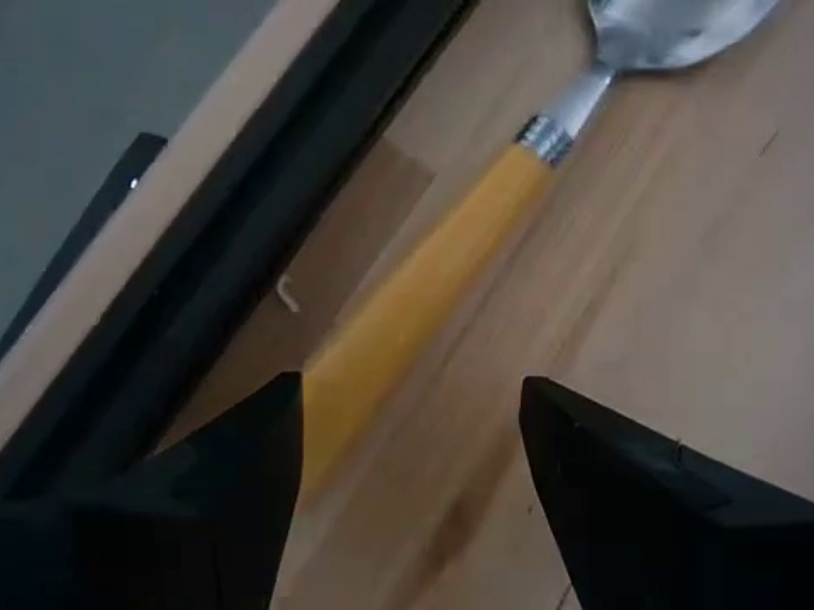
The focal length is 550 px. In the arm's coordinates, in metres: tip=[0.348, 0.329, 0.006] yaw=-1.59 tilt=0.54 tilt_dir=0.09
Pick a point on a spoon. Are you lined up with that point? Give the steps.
Spoon: pixel (660, 34)
Spot straight below the gripper: (426, 406)
Gap right in the picture: about 0.049 m
Gap up in the picture: about 0.073 m
Picture right, in the arm's axes = (cos(yaw), sin(yaw)) = (cos(-1.59), sin(-1.59)) = (-0.019, -1.000)
Picture up, in the arm's axes = (-sin(yaw), cos(yaw)) = (1.000, -0.019)
Move = gap right * picture right + gap up * picture up = 0.049 * (-0.019, -1.000) + 0.073 * (1.000, -0.019) = (0.072, -0.050) m
New position = tip + move = (0.348, 0.329) + (0.072, -0.050) = (0.420, 0.279) m
Distance to move = sqrt(0.072^2 + (-0.050)^2) = 0.088 m
Lined up (within 0.02 m)? 0.088 >= 0.02, so no
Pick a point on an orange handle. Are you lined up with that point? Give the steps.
Orange handle: pixel (355, 371)
Spot straight below the gripper: (426, 406)
Gap right in the picture: about -0.013 m
Gap up in the picture: about 0.007 m
Picture right, in the arm's axes = (cos(yaw), sin(yaw)) = (cos(-1.59), sin(-1.59)) = (-0.019, -1.000)
Picture up, in the arm's axes = (-sin(yaw), cos(yaw)) = (1.000, -0.019)
Move = gap right * picture right + gap up * picture up = -0.013 * (-0.019, -1.000) + 0.007 * (1.000, -0.019) = (0.007, 0.013) m
New position = tip + move = (0.348, 0.329) + (0.007, 0.013) = (0.355, 0.342) m
Distance to move = sqrt(0.007^2 + 0.013^2) = 0.015 m
Lined up (within 0.02 m)? 0.015 < 0.02, so yes
